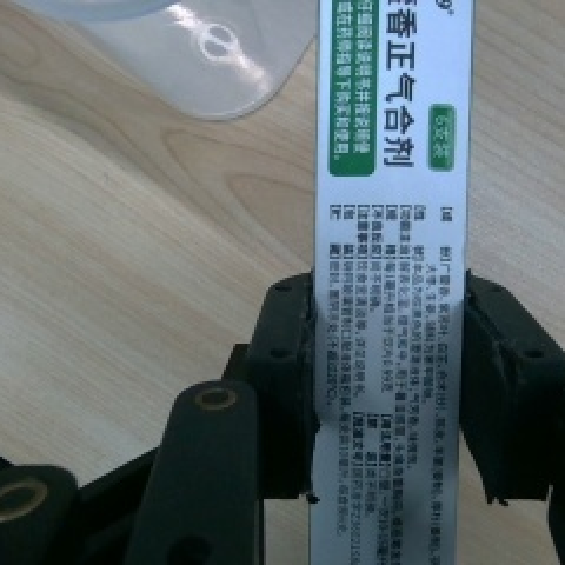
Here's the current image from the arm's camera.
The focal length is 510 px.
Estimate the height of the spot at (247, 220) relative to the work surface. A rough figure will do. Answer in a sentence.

It's 0 centimetres up.

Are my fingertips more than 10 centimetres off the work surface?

No.

